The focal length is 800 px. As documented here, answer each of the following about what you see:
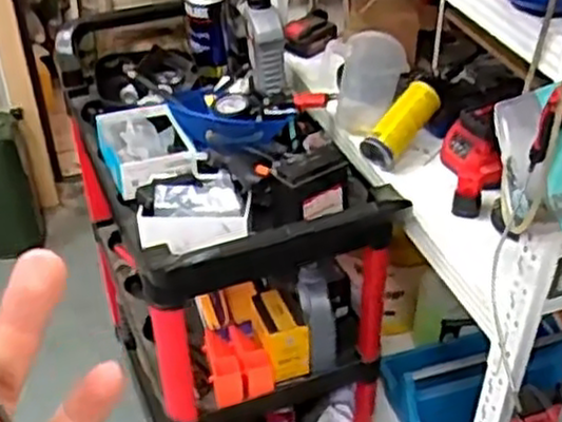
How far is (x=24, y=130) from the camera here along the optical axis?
2481 mm

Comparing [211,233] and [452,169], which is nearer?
[211,233]

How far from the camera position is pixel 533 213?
909mm

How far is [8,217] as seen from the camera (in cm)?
241.7

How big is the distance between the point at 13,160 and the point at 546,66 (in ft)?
5.97

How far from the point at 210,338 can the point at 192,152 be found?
372 millimetres

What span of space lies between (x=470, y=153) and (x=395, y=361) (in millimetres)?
638

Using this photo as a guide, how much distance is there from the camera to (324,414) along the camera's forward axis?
176.4 cm

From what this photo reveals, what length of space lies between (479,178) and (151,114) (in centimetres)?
65.8

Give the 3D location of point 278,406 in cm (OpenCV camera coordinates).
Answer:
(-0.5, 42.8, 174.1)

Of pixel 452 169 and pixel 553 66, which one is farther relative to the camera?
pixel 452 169

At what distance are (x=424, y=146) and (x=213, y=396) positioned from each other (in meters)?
0.60

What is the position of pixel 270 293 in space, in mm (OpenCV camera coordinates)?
(-19, 152, 1464)

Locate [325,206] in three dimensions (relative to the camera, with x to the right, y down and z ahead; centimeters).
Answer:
(7.1, -0.8, 128.9)

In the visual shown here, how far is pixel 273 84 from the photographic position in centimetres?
159.5

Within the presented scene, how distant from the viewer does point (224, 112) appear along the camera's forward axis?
1488 millimetres

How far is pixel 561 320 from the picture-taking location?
1699 mm

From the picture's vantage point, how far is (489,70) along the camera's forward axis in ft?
5.24

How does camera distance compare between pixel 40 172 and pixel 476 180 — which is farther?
pixel 40 172

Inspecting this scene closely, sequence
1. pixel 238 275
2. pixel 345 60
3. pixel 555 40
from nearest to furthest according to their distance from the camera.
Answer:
pixel 555 40 → pixel 238 275 → pixel 345 60

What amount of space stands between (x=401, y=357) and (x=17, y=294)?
5.248 feet

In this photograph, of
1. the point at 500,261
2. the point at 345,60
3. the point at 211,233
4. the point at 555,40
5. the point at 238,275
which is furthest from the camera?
the point at 345,60

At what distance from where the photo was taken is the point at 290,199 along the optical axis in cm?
125.5
